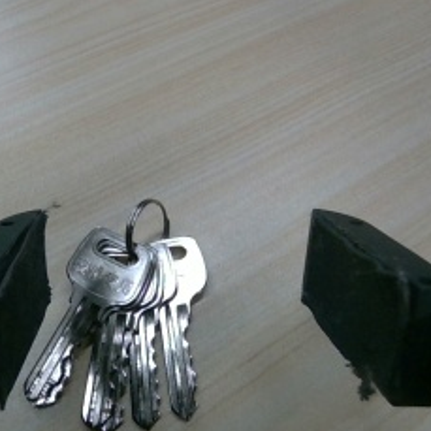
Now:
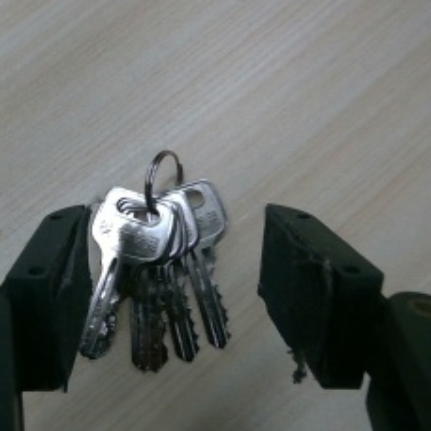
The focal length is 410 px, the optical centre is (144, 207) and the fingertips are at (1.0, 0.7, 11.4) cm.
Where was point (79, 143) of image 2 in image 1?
[75, 189]
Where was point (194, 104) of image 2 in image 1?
[191, 172]
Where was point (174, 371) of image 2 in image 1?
out of view
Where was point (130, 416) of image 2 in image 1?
out of view
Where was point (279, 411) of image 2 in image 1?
out of view
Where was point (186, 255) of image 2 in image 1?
[160, 307]
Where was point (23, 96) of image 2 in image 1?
[34, 146]
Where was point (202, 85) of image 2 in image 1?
[201, 157]
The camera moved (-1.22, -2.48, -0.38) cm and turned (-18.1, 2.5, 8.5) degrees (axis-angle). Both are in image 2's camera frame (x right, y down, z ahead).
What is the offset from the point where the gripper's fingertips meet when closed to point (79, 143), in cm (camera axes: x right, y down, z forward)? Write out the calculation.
In image 1: (75, 189)
Lens distortion: small
Corrected for the turn = (75, 189) rotated by (18.1, -2.5, -8.5) degrees = (39, 65)
Shift in y = 65 - 143 = -78 px
Pixels from centre = 65 - 207 = -142 px
Depth = (focal length × move down - pixels from centre × move ahead) / shift = (410 × (-2.48) - (-142) × (-0.38)) / (-78) = (-1016.8 - 53.96) / (-78) = -1070.76 / (-78) = 13.7 cm
Right of the camera = (x - centre x) × depth / focal length = (79 - 144) × 13.7 / 410 = -2.2 cm
Down from the camera = (y - centre y) × depth / focal length = (143 - 207) × 13.7 / 410 = -2.1 cm
From the fingertips = (right, down, depth) - fingertips = (-2.2, -2.1, 13.7) - (1.0, 0.7, 11.4) = (-3.2, -2.8, 2.3) cm
If I closed now, would that point be between the fingertips? no
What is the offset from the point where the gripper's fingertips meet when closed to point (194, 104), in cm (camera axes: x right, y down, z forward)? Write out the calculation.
In image 1: (191, 172)
Lens distortion: small
Corrected for the turn = (191, 172) rotated by (18.1, -2.5, -8.5) degrees = (160, 28)
Shift in y = 28 - 104 = -76 px
Pixels from centre = 28 - 207 = -179 px
Depth = (focal length × move down - pixels from centre × move ahead) / shift = (410 × (-2.48) - (-179) × (-0.38)) / (-76) = (-1016.8 - 68.02) / (-76) = -1084.82 / (-76) = 14.3 cm
Right of the camera = (x - centre x) × depth / focal length = (194 - 144) × 14.3 / 410 = 1.7 cm
Down from the camera = (y - centre y) × depth / focal length = (104 - 207) × 14.3 / 410 = -3.6 cm
From the fingertips = (right, down, depth) - fingertips = (1.7, -3.6, 14.3) - (1.0, 0.7, 11.4) = (0.7, -4.3, 2.9) cm
If I closed now, would that point be between the fingertips? no
